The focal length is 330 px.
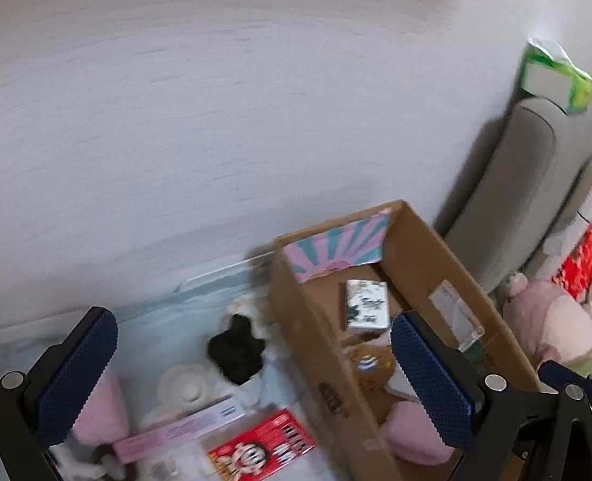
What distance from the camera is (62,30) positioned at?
0.397 ft

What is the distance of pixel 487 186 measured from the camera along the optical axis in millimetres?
458

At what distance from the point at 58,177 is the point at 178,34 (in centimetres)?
12.8

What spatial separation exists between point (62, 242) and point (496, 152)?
0.56m

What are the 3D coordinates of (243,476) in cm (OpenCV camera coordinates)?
(-4.1, 22.1, 25.0)

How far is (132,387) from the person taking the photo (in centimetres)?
29.7

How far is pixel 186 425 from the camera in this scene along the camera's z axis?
0.917 ft

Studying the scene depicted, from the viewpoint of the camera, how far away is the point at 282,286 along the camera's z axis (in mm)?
327

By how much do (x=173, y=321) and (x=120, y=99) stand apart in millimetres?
261

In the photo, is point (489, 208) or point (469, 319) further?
point (489, 208)

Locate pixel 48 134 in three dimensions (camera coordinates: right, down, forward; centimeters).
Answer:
(-15.6, -6.8, 16.0)

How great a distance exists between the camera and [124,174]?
8.34 inches

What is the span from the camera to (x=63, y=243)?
223 mm

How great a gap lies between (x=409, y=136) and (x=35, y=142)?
0.34 meters

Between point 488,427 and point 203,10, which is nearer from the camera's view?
point 488,427

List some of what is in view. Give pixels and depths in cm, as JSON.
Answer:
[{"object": "long pink carton", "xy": [181, 432], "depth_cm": 27.2}]

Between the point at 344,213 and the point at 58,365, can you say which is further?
the point at 344,213

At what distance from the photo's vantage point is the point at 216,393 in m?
0.31
